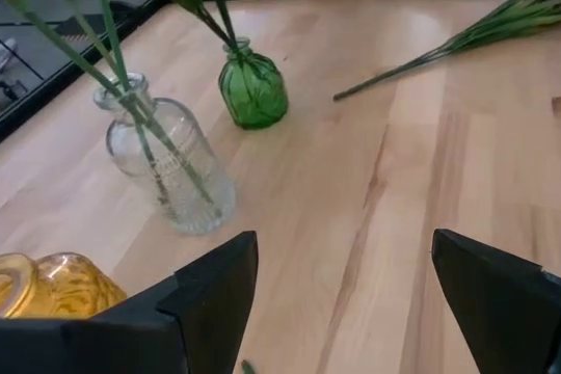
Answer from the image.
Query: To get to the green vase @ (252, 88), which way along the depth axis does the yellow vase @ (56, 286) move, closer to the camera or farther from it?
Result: farther
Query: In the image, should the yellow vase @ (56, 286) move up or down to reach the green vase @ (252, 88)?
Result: up
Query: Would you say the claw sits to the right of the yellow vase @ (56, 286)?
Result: Yes.
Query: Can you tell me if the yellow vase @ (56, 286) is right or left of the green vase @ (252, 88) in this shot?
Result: left
